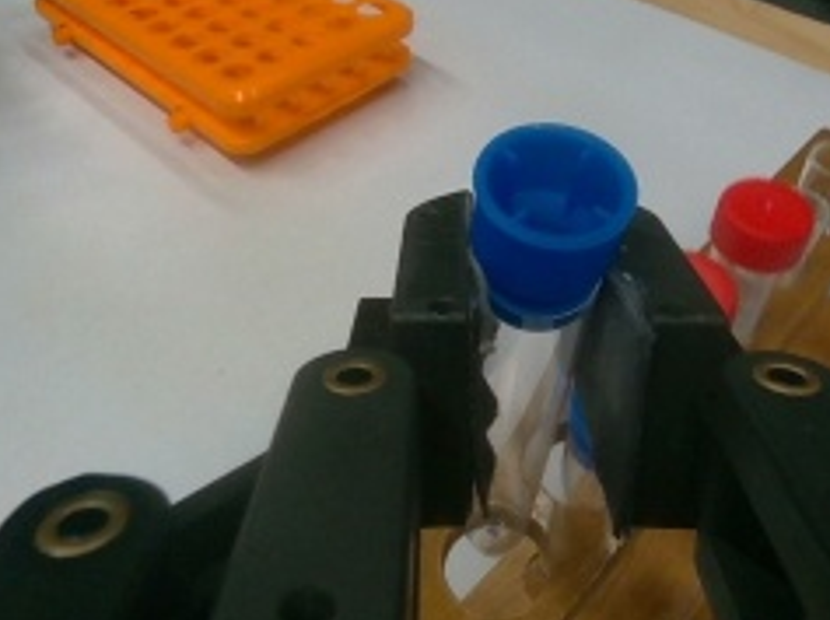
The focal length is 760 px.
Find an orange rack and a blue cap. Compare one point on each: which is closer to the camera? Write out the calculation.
Orange rack: at (243, 36), depth ~ 40.2 cm
Blue cap: at (551, 176), depth ~ 9.1 cm
Comparison: 9.1 < 40.2
Closer: blue cap
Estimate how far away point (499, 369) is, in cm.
9.1
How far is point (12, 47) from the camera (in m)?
0.489
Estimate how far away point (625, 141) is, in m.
0.405
